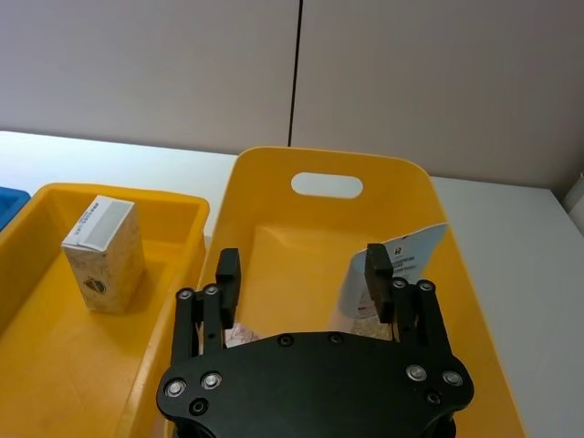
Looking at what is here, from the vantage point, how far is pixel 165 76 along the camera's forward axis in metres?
0.457

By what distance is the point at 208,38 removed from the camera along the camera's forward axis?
1.367ft

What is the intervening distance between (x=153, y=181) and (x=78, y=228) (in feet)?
0.706

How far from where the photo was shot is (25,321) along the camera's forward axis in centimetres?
33.0

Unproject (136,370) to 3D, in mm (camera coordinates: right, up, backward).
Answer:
(-137, -133, -310)

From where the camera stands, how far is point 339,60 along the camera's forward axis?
41.9 centimetres

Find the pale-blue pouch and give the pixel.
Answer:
[397, 265]

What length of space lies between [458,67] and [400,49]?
0.234 feet

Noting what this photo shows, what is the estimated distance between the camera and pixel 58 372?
0.994ft

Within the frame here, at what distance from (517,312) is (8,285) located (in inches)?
19.94

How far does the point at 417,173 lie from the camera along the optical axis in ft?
1.228

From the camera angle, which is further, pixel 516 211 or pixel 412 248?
pixel 516 211

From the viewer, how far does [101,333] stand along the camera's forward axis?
1.082 feet

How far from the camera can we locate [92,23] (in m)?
0.415

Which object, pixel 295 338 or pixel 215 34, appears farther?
pixel 215 34

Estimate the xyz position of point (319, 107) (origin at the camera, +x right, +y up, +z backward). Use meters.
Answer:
(0.034, 0.146, -0.470)

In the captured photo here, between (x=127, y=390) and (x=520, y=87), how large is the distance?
1.697ft

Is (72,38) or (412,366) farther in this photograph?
(72,38)
